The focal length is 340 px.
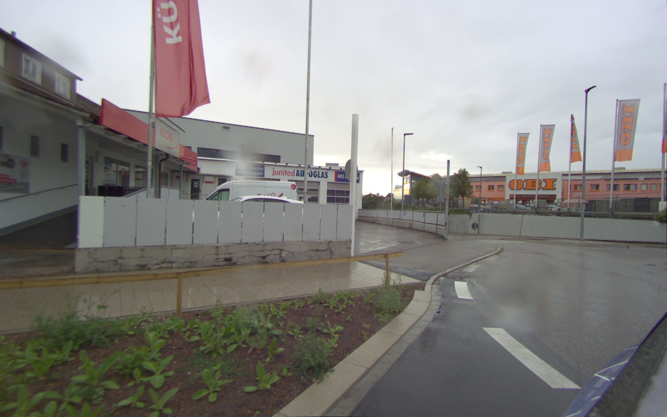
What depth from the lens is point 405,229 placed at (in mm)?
22739

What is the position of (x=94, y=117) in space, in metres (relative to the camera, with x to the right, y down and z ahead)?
(-5.54, -1.96, 8.14)

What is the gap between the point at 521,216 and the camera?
35616 millimetres

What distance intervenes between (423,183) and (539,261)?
59668mm

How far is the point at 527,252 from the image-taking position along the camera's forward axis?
13.2 m

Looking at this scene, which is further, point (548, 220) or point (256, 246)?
point (548, 220)

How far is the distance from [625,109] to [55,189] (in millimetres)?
34951

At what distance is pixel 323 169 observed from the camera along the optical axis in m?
32.6

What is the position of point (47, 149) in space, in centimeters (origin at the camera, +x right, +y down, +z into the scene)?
(-897, -167, 1096)

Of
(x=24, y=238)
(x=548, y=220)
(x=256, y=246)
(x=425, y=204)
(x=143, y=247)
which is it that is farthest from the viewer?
(x=425, y=204)

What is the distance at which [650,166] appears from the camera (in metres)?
72.3

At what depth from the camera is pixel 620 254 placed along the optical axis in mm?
13179

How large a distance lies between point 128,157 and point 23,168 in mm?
10119

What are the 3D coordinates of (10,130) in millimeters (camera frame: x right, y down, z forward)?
(-8735, -1957, 9448)

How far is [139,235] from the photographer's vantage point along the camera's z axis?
6669 mm

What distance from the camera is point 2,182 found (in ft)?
30.1

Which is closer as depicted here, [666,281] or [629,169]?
[666,281]

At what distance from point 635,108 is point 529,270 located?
25.5 m

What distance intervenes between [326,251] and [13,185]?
8.89 m

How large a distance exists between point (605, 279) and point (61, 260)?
1164 centimetres

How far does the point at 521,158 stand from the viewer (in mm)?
37101

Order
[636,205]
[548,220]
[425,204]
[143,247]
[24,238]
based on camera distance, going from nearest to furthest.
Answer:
[143,247], [24,238], [636,205], [548,220], [425,204]

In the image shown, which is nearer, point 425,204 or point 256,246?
point 256,246
